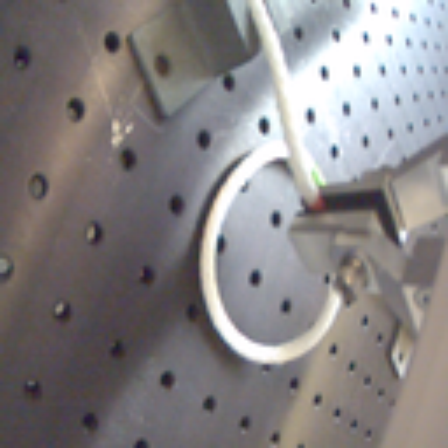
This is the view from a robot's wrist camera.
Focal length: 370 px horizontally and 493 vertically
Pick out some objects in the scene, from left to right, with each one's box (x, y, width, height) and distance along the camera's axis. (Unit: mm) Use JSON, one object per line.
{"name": "gray metal bracket", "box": [130, 0, 164, 116], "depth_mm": 144}
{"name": "gray metal bracket", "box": [388, 326, 25, 52], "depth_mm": 261}

